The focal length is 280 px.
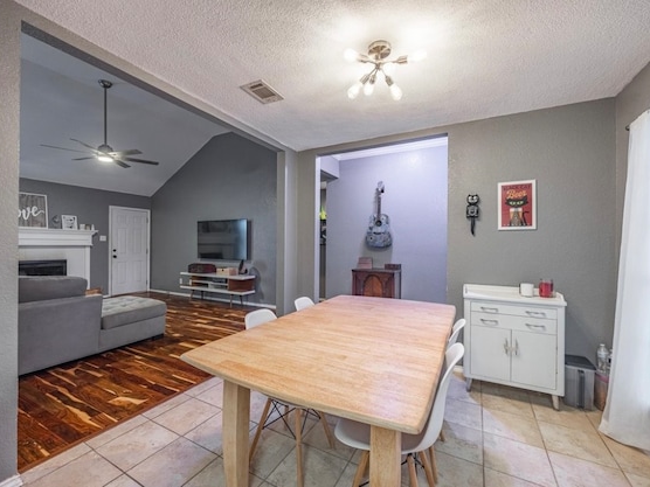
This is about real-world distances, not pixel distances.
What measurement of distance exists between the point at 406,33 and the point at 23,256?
682cm

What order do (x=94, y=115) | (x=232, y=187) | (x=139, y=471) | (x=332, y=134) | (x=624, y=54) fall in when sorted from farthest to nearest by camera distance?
(x=232, y=187)
(x=94, y=115)
(x=332, y=134)
(x=624, y=54)
(x=139, y=471)

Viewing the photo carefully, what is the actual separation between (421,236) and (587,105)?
254cm

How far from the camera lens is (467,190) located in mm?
2858

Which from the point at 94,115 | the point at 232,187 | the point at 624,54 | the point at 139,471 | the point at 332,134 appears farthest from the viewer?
the point at 232,187

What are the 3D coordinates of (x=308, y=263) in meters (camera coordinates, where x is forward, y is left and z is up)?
(3.83, 0.23, -0.27)

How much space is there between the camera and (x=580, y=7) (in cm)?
145

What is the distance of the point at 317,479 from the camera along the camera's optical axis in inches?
57.9

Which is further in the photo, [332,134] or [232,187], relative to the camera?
[232,187]

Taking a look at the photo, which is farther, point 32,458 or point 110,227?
point 110,227

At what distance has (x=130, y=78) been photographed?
6.64 ft

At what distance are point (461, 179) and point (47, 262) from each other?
699 centimetres

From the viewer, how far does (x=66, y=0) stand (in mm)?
1456

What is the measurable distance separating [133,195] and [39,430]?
6.01m

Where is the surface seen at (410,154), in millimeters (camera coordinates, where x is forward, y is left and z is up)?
(4692, -1424, 1468)

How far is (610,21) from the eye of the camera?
1537 millimetres

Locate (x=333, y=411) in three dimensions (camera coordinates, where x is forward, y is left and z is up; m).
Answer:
(0.87, -0.03, -0.52)

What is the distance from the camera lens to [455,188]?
2.91 metres

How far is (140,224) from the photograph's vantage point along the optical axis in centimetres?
681

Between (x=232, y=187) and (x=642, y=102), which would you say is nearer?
(x=642, y=102)

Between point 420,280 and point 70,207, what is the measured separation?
687 centimetres

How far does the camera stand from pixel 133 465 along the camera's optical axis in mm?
1559

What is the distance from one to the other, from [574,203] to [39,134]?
707 cm
